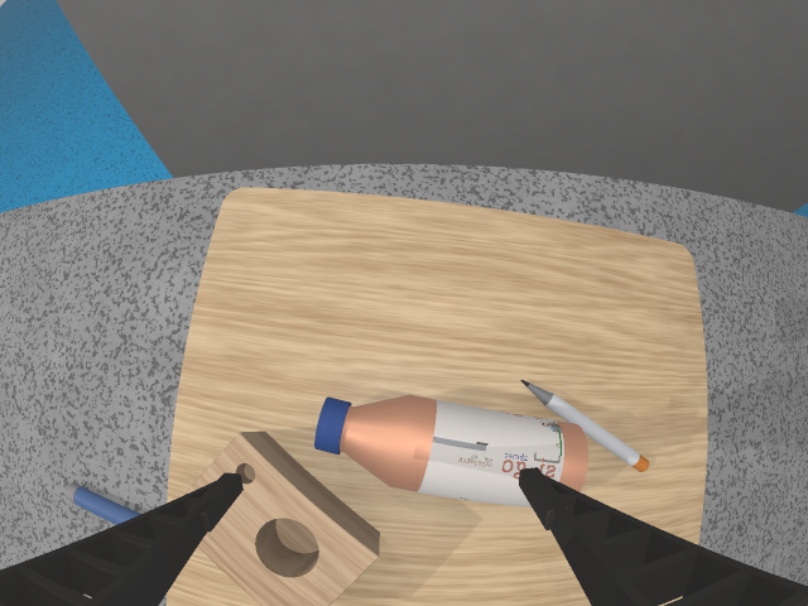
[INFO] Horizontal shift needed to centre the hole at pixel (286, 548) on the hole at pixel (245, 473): 4 centimeters
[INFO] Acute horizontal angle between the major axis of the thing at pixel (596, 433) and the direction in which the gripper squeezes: 37 degrees
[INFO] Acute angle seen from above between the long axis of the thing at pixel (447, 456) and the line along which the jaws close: 14 degrees
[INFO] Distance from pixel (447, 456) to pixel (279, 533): 12 centimeters
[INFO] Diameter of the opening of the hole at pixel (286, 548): 3 centimeters
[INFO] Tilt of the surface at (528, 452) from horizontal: 13 degrees
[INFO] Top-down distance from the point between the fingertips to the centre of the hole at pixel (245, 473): 7 centimeters
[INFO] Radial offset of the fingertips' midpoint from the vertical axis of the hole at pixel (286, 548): 6 centimeters
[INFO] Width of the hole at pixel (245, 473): 1 centimeter
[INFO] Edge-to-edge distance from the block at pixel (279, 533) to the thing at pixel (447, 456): 2 centimeters
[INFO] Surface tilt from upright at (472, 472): 72 degrees
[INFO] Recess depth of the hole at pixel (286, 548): 4 centimeters
